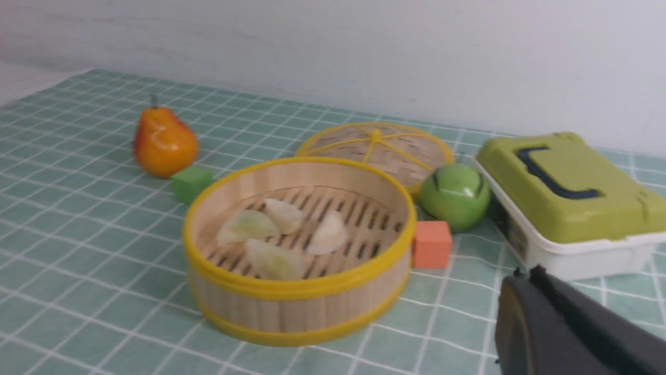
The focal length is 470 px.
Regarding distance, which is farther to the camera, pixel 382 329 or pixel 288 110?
pixel 288 110

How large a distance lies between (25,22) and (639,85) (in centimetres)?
128.0

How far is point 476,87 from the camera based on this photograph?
0.752 metres

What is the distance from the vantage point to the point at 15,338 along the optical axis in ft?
1.352

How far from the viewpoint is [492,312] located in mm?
428

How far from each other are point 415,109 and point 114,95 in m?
0.605

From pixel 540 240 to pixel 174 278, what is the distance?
354 millimetres

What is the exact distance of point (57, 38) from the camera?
3.619ft

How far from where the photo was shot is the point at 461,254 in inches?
19.72

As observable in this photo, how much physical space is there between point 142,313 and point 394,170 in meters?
0.337

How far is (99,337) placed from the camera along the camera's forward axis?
412 mm

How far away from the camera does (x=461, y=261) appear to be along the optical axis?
19.30 inches

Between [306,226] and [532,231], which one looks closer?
[532,231]

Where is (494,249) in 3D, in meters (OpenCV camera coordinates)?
(0.163, 0.057, 0.509)

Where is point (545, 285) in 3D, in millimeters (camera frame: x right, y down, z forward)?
(44, 19, 102)

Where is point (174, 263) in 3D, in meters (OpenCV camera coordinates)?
(-0.176, 0.071, 0.495)

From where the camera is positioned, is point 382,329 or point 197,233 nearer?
point 382,329

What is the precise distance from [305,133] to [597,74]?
440mm

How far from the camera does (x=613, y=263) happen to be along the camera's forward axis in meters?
0.448

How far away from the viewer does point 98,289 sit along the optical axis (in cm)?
46.5

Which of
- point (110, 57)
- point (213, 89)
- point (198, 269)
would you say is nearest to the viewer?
point (198, 269)

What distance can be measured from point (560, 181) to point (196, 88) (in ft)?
2.502

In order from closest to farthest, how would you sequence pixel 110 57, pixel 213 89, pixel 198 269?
pixel 198 269
pixel 213 89
pixel 110 57
